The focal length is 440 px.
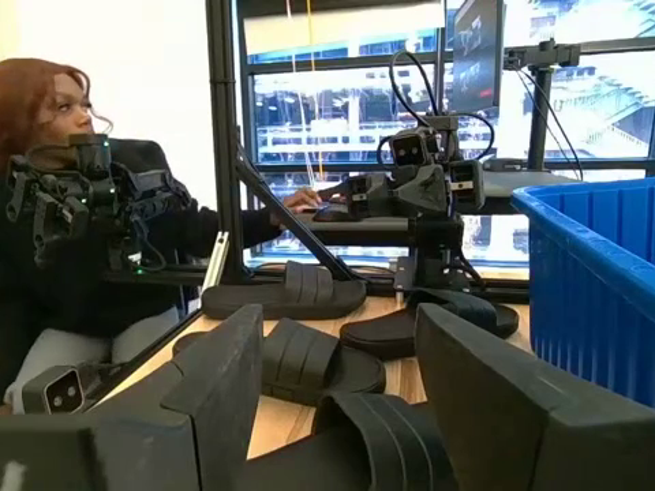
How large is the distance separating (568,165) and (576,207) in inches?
131.30

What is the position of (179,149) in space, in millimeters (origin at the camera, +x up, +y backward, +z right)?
(714, -3230, -1101)

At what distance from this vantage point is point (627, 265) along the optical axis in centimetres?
28.2

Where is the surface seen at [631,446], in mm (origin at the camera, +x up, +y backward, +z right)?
(-21, -48, 31)

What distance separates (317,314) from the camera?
67.8cm

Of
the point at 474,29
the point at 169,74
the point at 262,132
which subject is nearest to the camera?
the point at 474,29

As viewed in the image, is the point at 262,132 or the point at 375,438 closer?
the point at 375,438

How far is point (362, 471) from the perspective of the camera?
32.7 centimetres

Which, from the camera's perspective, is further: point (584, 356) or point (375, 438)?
point (584, 356)

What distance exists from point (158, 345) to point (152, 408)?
1.909ft

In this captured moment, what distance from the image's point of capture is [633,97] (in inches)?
129.86

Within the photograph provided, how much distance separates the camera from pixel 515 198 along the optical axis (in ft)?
1.810

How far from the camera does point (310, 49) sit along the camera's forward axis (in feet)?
11.099

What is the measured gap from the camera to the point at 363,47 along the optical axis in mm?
3306

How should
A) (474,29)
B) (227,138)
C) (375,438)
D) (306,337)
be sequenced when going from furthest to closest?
(474,29), (227,138), (306,337), (375,438)

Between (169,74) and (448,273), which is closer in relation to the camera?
(448,273)

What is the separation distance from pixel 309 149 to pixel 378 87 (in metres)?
0.708

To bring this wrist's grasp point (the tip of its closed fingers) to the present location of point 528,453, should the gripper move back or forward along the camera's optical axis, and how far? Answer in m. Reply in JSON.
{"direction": "back", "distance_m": 0.045}

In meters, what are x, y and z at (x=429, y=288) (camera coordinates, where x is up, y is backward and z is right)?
(-0.068, -0.710, 0.159)

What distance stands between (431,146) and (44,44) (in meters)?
3.051

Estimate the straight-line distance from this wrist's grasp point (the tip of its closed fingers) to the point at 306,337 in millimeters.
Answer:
395

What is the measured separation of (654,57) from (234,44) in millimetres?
3579

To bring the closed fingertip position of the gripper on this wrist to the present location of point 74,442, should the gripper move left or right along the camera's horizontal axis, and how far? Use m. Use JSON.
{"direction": "left", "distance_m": 0.024}

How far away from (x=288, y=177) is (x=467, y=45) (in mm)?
2427

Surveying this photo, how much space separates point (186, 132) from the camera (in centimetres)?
319.1

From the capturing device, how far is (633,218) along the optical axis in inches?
21.75

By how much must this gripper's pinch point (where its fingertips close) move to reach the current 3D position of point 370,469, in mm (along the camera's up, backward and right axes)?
(-147, -219, 27)
